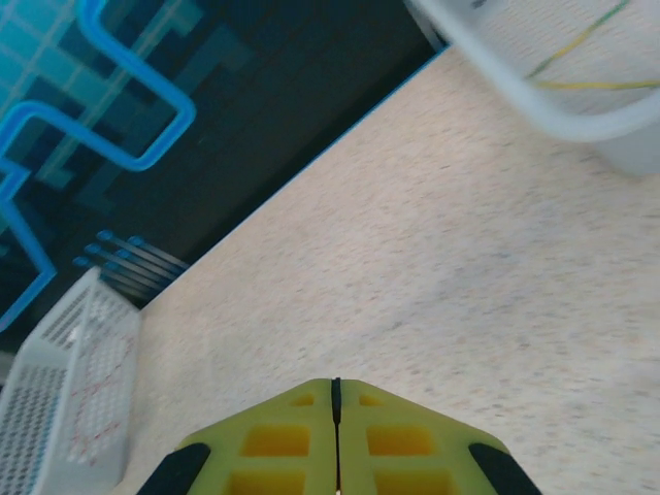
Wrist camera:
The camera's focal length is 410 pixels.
Of pixel 354,135 and pixel 426,336, which has the smaller depth?
Answer:
That's pixel 426,336.
Of pixel 612,300 and pixel 622,38, which has the smaller depth?
Answer:
That's pixel 612,300.
How far off is pixel 359,69 from whoever took this picture?
Answer:
It's about 49.1 cm away.
Checking: how far is pixel 366,152 from my camera right now?
Answer:
Approximately 47.4 cm.
Camera distance of pixel 332,166?
Answer:
Close to 50.9 cm.
